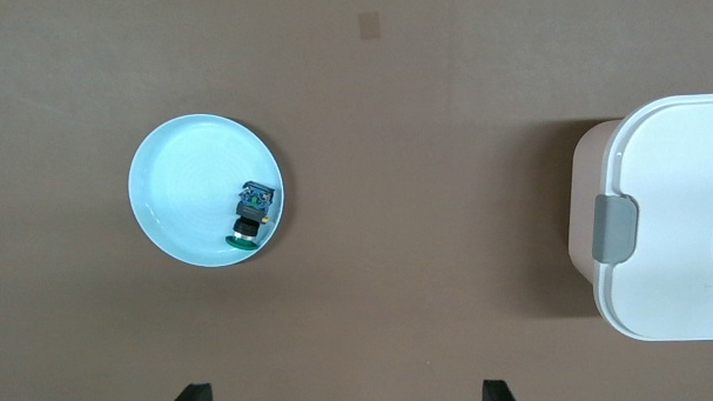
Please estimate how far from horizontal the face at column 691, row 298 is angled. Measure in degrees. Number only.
1
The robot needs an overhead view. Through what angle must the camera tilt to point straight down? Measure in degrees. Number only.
10
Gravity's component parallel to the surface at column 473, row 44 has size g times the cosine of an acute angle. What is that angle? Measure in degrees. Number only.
90
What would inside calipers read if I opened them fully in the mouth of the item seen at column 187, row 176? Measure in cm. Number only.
17.3
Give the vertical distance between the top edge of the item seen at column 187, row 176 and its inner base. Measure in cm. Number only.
1.6
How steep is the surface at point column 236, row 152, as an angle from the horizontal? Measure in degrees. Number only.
1
